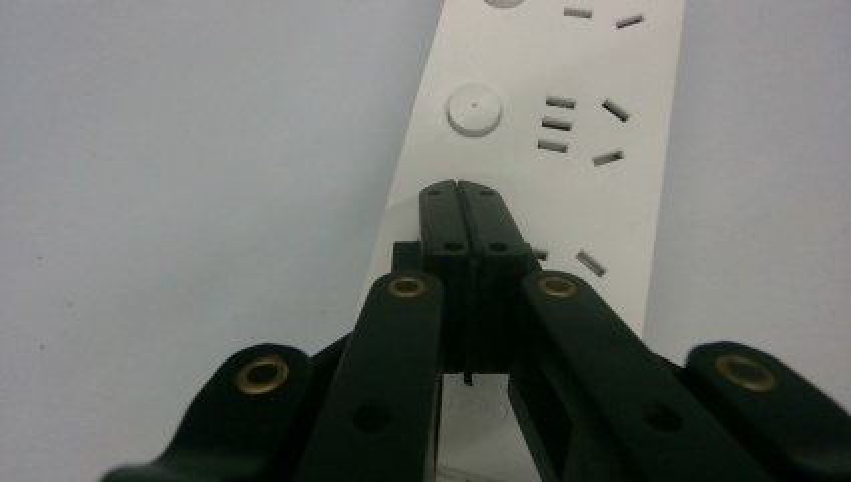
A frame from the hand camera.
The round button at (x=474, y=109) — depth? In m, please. 0.116 m
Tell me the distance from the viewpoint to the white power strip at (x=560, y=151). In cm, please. 11.3 cm
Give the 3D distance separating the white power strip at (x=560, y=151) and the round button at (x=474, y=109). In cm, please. 2.5 cm
